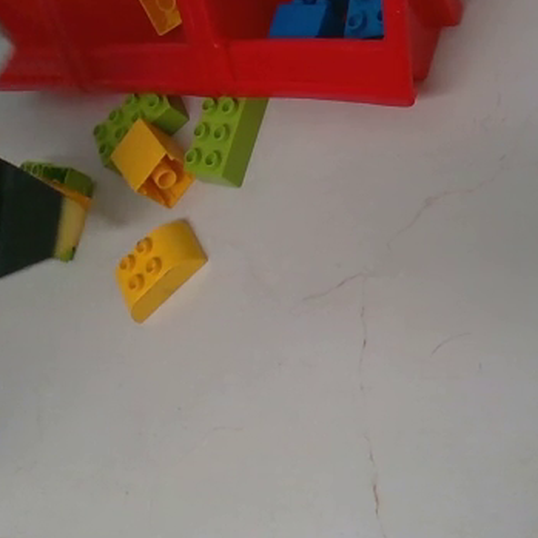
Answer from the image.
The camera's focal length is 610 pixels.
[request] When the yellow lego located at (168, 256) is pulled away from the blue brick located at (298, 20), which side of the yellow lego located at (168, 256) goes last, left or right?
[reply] right
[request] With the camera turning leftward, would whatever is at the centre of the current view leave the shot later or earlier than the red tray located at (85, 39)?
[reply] earlier
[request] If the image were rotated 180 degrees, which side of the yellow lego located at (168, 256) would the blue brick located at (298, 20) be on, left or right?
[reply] left
